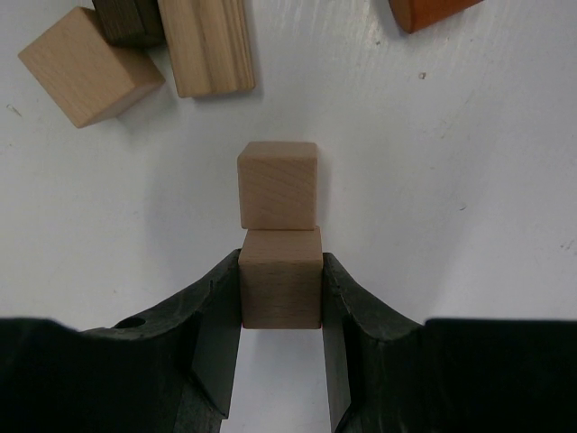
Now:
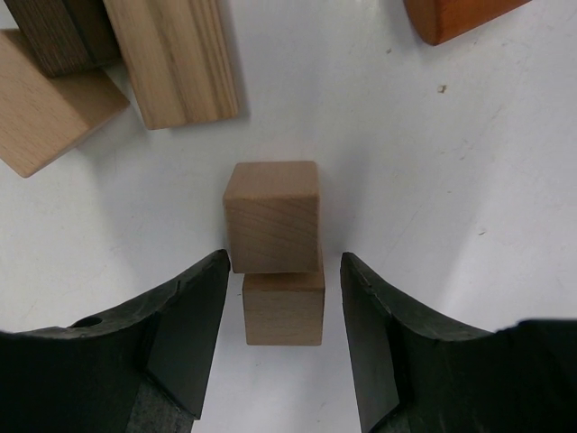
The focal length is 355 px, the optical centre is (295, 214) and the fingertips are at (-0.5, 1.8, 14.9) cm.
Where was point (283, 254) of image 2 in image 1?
[284, 211]
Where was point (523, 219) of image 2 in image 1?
[498, 196]
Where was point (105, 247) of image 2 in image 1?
[130, 210]
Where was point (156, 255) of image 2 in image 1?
[174, 220]
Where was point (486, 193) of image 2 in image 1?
[464, 170]
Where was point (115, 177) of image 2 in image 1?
[147, 145]
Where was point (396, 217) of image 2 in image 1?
[386, 190]
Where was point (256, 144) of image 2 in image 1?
[267, 119]
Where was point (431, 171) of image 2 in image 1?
[415, 148]
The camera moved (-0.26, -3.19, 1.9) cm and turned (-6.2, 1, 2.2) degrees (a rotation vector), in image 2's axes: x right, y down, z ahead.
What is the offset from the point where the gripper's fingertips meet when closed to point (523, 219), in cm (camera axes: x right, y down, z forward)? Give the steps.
Same point in image 1: (498, 196)
Lens distortion: small
Without the rotation = (498, 196) rotated by (6.2, -1, -2.2) degrees = (491, 150)
Parallax in y = 150 − 219 = -69 px
Pixels from centre = 150 − 214 = -64 px
Depth = (focal length × move down − pixels from centre × move ahead) / parallax = (355 × (-3.19) − (-64) × 1.9) / (-69) = (-1132.45 − (-121.6)) / (-69) = -1010.85 / (-69) = 14.7 cm
Right of the camera = (x − centre x) × depth / focal length = (523 − 295) × 14.7 / 355 = 9.4 cm
Down from the camera = (y − centre y) × depth / focal length = (219 − 214) × 14.7 / 355 = 0.2 cm
Offset = (right, down, depth) − fingertips = (9.4, 0.2, 14.7) − (-0.5, 1.8, 14.9) = (9.9, -1.6, -0.2) cm
Between the fingers? no
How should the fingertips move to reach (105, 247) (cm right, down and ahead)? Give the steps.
Same point in image 1: (130, 210)
Lens distortion: small
Without the rotation = (130, 210) rotated by (6.2, -1, -2.2) degrees = (121, 178)
Parallax in y = 178 − 247 = -69 px
Pixels from centre = 178 − 214 = -36 px
Depth = (focal length × move down − pixels from centre × move ahead) / parallax = (355 × (-3.19) − (-36) × 1.9) / (-69) = (-1132.45 − (-68.4)) / (-69) = -1064.05 / (-69) = 15.4 cm
Right of the camera ≈ -8.4 cm
Down from the camera ≈ 1.4 cm
Offset = (right, down, depth) − fingertips = (-8.4, 1.4, 15.4) − (-0.5, 1.8, 14.9) = (-7.9, -0.4, 0.5) cm
Between the fingers? no
